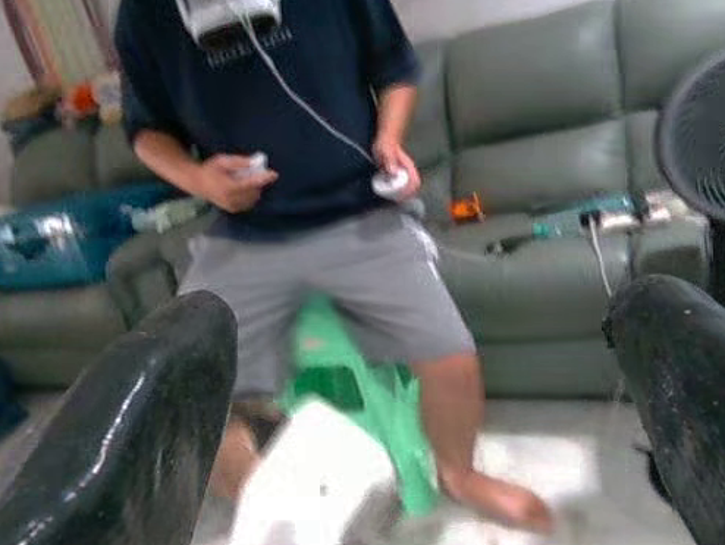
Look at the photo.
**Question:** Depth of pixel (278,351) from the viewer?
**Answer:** 41.8 in

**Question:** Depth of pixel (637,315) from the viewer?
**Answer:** 3.6 in

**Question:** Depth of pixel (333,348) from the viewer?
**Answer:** 42.5 in

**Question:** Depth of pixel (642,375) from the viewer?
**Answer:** 3.6 in

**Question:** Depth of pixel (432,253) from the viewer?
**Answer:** 40.0 in

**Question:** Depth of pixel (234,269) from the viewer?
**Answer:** 41.1 in

